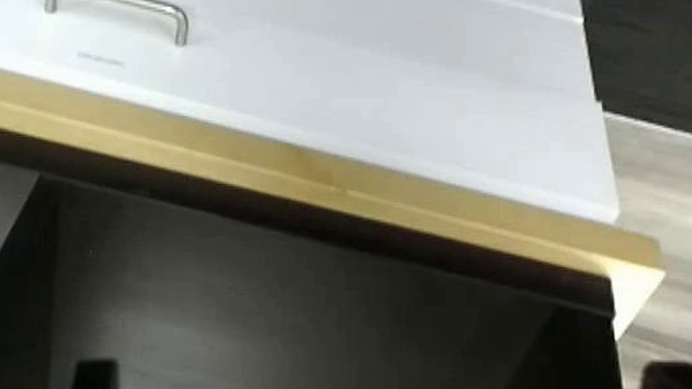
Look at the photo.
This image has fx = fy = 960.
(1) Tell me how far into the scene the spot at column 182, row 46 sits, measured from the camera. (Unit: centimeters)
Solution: 72.7 cm
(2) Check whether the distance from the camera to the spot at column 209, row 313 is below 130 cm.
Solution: Yes
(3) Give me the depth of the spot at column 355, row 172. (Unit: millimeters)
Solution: 669 mm
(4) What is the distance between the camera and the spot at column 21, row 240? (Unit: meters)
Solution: 0.592 m
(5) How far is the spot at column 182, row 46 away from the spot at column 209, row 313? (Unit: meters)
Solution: 0.204 m
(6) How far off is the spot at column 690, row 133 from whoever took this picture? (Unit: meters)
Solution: 1.672 m
